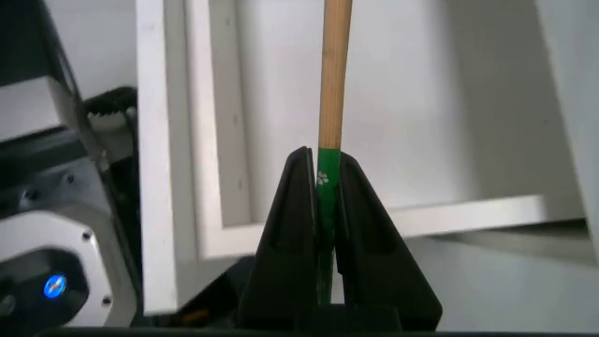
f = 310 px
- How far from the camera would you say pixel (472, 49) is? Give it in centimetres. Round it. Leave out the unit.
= 34
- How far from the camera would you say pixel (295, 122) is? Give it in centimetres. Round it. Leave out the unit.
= 33
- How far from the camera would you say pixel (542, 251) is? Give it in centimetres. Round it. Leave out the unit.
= 19
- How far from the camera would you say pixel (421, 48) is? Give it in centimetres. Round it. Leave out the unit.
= 35
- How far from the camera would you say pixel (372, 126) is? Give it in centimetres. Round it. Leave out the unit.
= 33
